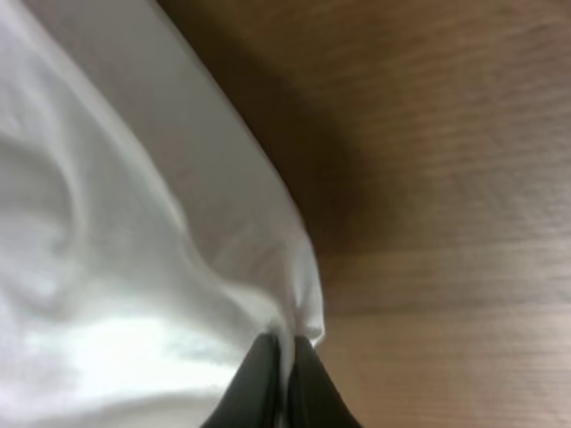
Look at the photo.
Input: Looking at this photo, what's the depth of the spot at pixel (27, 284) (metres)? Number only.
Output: 0.125
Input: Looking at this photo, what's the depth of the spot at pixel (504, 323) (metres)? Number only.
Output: 0.088
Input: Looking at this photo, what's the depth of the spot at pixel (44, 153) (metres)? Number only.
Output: 0.101
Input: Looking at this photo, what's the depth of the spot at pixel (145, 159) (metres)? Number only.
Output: 0.094
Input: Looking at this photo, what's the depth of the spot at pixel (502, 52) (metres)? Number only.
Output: 0.067
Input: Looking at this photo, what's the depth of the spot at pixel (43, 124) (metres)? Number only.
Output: 0.097
